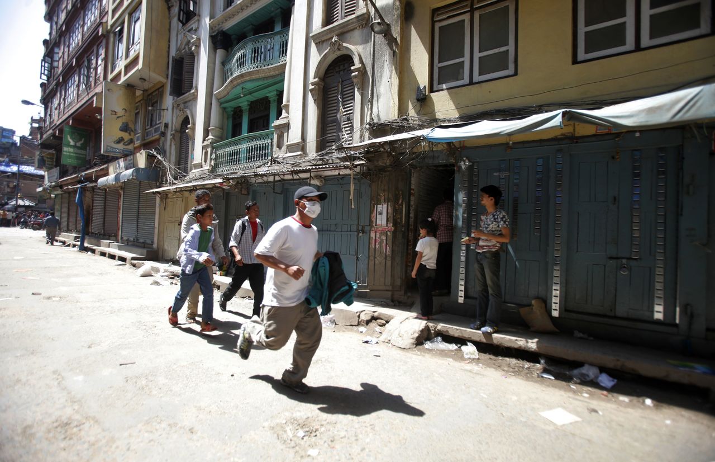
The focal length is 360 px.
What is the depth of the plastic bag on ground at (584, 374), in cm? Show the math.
Edge pixels: (569, 372), (600, 372)
Physical size ≈ 34.4 cm
Apparent size = 600 − 569 = 31 px
Distance = focal length × physical size ÷ apparent size = 360 × 34.4 ÷ 31 = 399.5 cm
